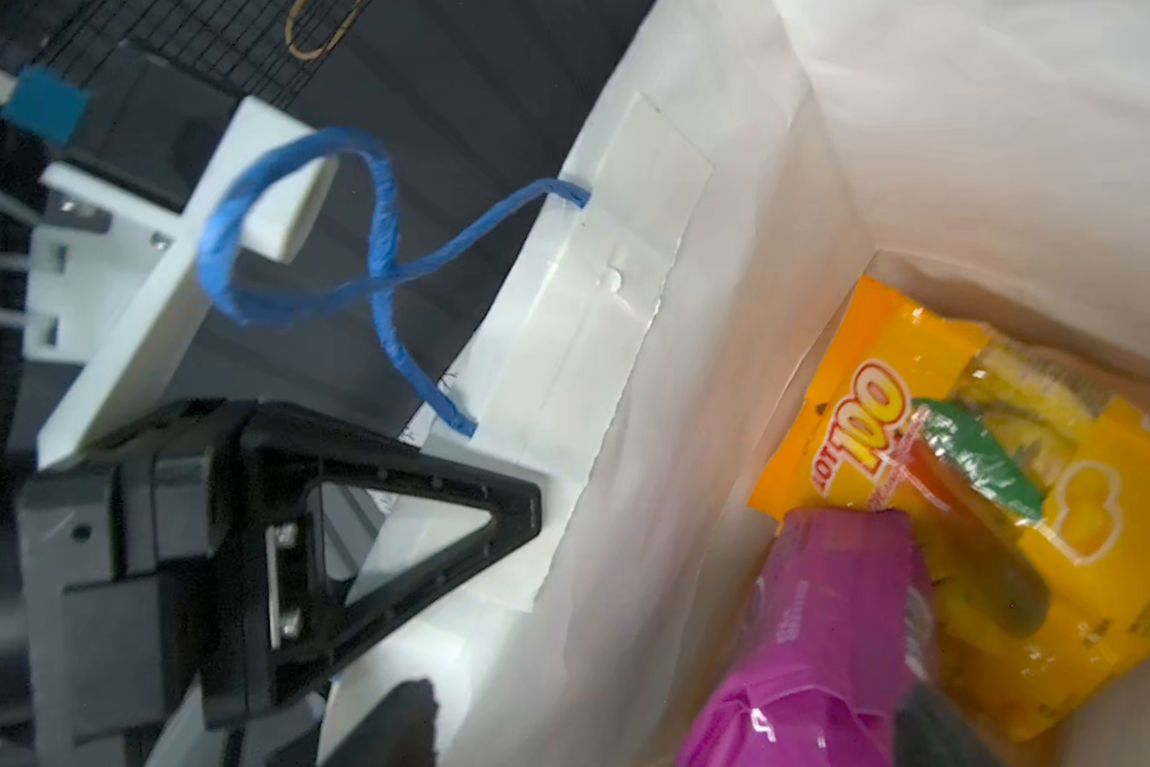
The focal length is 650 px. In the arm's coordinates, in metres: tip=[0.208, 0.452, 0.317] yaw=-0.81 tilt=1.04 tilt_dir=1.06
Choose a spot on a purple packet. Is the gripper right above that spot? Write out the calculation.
Purple packet: at (791, 733)
Spot straight below the gripper: (841, 718)
Gap right in the image ≈ -0.016 m
Gap up in the image ≈ -0.004 m
Image right, in the arm's axes = (cos(yaw), sin(yaw)) = (cos(-0.81), sin(-0.81)) = (0.689, -0.724)
Image up, in the arm's axes = (-sin(yaw), cos(yaw)) = (0.724, 0.689)
Move = gap right * image right + gap up * image up = -0.016 * (0.689, -0.724) + (-0.004) * (0.724, 0.689) = (-0.014, 0.009) m
Target = tip + move = (0.208, 0.452) + (-0.014, 0.009) = (0.194, 0.461) m
Length of the move = sqrt((-0.014)^2 + 0.009^2) = 0.017 m
Lined up (within 0.02 m)? 0.017 < 0.02, so yes
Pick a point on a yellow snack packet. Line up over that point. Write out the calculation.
Yellow snack packet: at (1069, 583)
Spot straight below the gripper: (841, 718)
Gap right in the image ≈ 0.073 m
Gap up in the image ≈ 0.042 m
Image right, in the arm's axes = (cos(yaw), sin(yaw)) = (cos(-0.81), sin(-0.81)) = (0.689, -0.724)
Image up, in the arm's axes = (-sin(yaw), cos(yaw)) = (0.724, 0.689)
Move = gap right * image right + gap up * image up = 0.073 * (0.689, -0.724) + 0.042 * (0.724, 0.689) = (0.081, -0.024) m
Target = tip + move = (0.208, 0.452) + (0.081, -0.024) = (0.289, 0.428) m
Length of the move = sqrt(0.081^2 + (-0.024)^2) = 0.084 m
Lined up before the move (within 0.02 m)? 0.084 >= 0.02, so no
